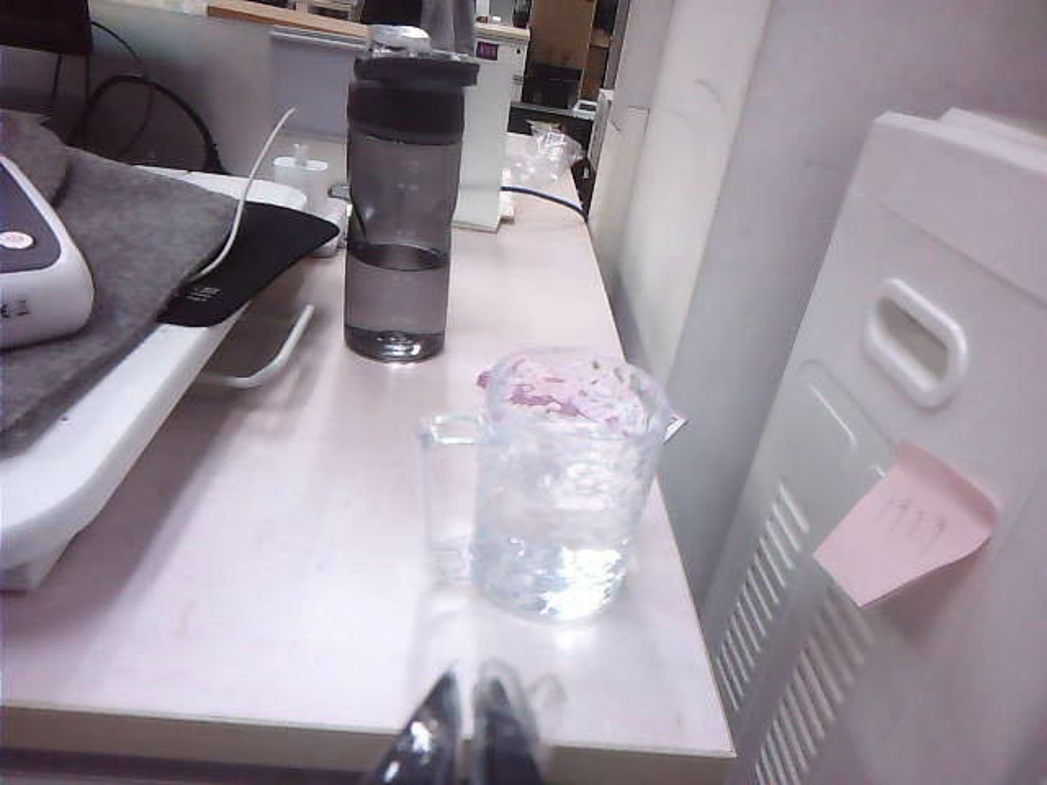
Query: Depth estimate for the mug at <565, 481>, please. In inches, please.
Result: 11.3 inches
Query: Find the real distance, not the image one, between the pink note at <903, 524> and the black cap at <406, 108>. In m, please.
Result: 0.345 metres
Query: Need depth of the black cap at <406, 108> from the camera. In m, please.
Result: 0.433 metres
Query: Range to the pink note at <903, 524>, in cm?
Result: 34.7 centimetres
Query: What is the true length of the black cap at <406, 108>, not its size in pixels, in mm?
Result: 66 millimetres
